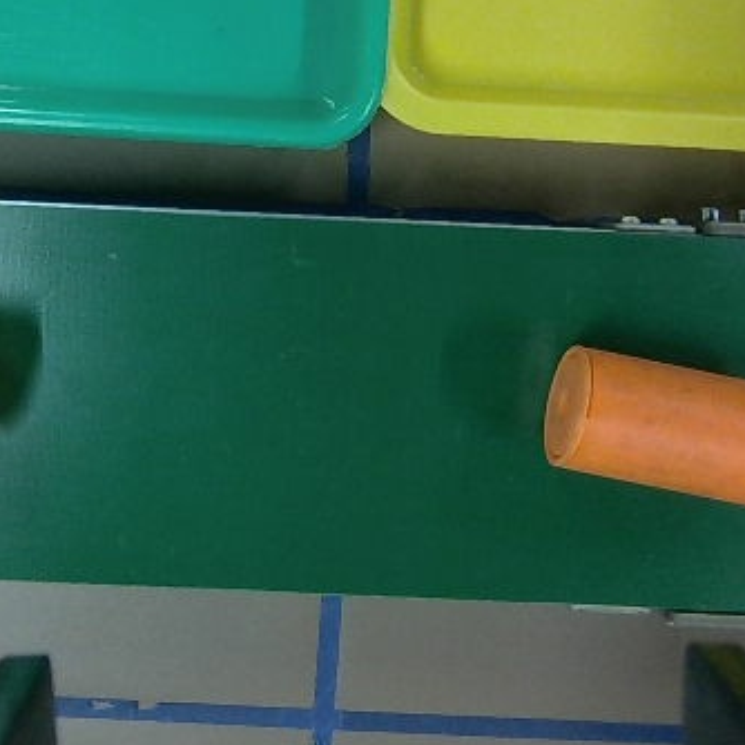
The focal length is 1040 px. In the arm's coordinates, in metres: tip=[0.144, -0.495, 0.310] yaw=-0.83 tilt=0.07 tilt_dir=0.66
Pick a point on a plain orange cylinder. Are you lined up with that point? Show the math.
Plain orange cylinder: at (625, 420)
Spot straight below the gripper: (315, 419)
Offset right in the picture ~ 0.113 m
Offset up in the picture ~ 0.001 m
Picture right, in the arm's axes = (cos(yaw), sin(yaw)) = (cos(-0.83), sin(-0.83)) = (0.675, -0.738)
Picture up, in the arm's axes = (-sin(yaw), cos(yaw)) = (0.738, 0.675)
Move = offset right * picture right + offset up * picture up = 0.113 * (0.675, -0.738) + 0.001 * (0.738, 0.675) = (0.077, -0.083) m
Goal = tip + move = (0.144, -0.495) + (0.077, -0.083) = (0.221, -0.578) m
Distance to move = sqrt(0.077**2 + (-0.083)**2) = 0.113 m
Lined up (within 0.02 m)? 0.113 >= 0.02, so no
